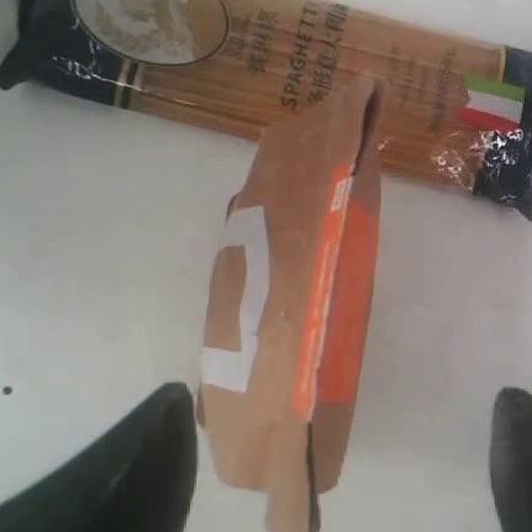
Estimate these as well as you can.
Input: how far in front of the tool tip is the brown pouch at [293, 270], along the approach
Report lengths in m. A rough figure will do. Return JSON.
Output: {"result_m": 0.07}
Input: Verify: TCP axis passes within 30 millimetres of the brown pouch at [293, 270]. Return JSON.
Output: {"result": true}
